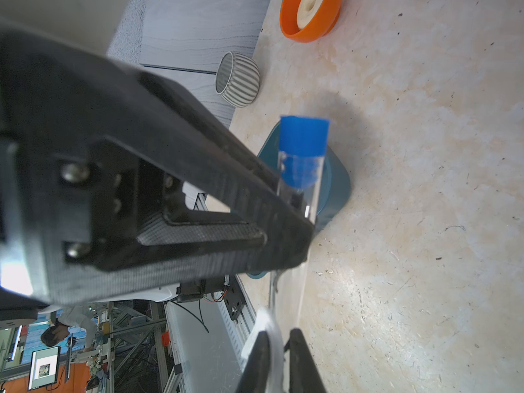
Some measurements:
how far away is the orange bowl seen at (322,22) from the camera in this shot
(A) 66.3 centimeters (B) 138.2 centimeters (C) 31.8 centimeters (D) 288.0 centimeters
(C)
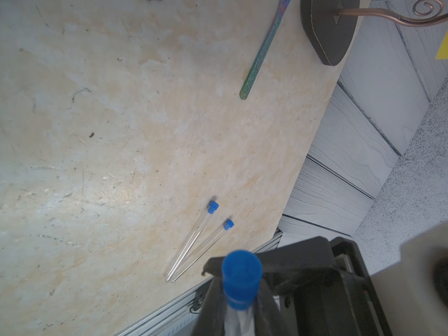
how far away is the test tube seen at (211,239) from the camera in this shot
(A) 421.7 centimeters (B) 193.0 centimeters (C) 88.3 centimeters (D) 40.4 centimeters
(D)
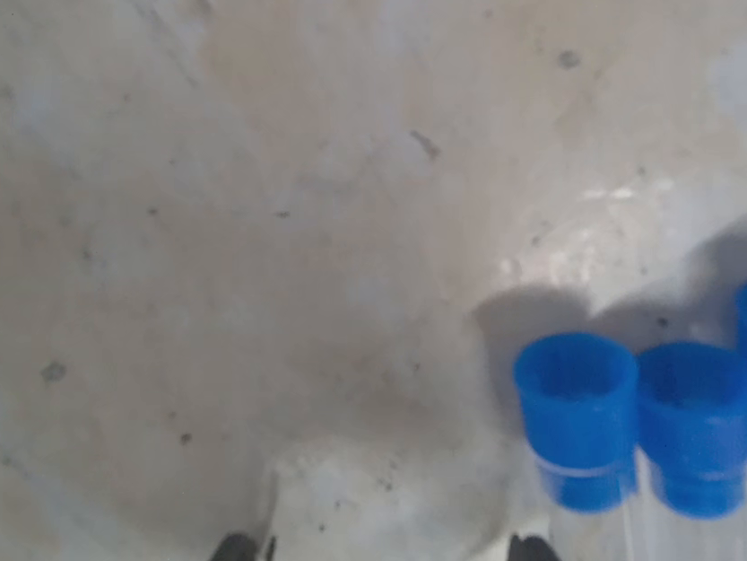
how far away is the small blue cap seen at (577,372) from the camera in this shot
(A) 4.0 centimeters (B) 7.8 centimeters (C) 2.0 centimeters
(B)
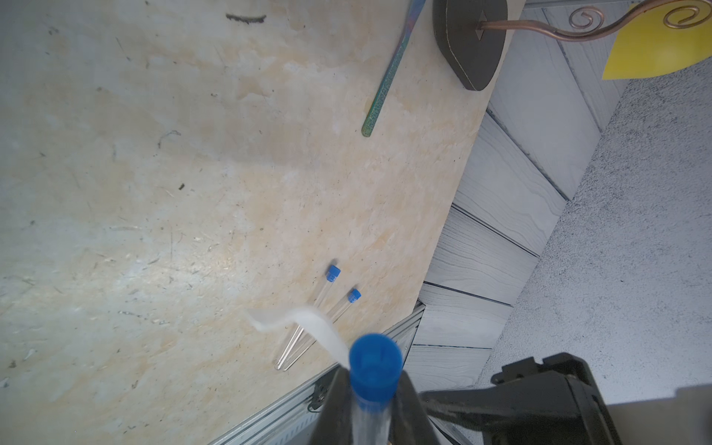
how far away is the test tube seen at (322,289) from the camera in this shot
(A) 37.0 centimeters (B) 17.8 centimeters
(A)
